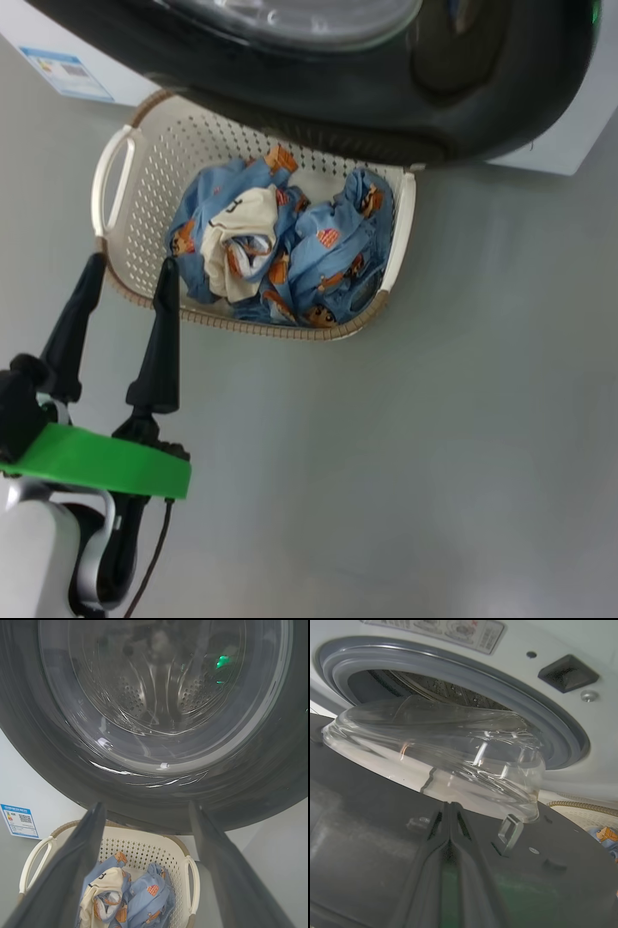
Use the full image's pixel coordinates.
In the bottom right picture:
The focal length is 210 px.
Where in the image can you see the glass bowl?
(447, 749)

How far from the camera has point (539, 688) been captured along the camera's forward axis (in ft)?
0.407

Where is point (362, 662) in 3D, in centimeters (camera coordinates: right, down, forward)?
(-7.6, -8.4, 15.3)

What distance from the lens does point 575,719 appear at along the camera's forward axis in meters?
0.147

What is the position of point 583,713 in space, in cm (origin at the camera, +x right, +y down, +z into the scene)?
(7.1, -3.6, 13.3)

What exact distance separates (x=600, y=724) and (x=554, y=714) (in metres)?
0.027

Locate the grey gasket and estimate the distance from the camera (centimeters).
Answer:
(469, 676), 13.2 centimeters

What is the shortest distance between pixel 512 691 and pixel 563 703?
0.100ft

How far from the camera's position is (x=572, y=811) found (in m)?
0.479

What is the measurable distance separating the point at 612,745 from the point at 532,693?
78 mm

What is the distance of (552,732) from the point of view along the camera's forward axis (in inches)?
6.64

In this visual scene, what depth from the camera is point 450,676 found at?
0.137 metres

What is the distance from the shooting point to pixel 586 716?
0.137 meters

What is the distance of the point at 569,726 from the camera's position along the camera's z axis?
161mm

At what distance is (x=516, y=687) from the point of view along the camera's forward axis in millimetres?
130
